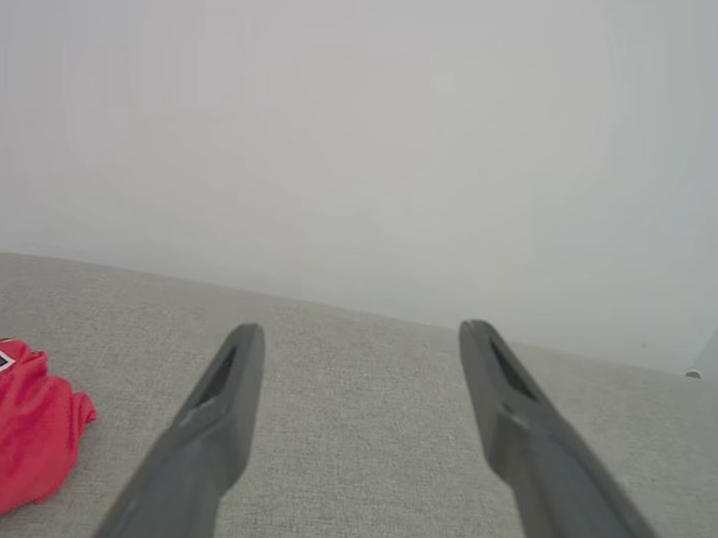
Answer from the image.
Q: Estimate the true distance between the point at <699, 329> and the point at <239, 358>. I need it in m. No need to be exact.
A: 0.87 m
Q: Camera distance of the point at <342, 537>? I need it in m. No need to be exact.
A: 0.25 m
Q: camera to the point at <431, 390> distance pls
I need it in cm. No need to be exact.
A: 37 cm
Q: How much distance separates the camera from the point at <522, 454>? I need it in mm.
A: 73 mm
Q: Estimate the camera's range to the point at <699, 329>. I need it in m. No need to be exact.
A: 0.75 m
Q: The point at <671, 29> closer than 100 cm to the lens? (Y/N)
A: Y
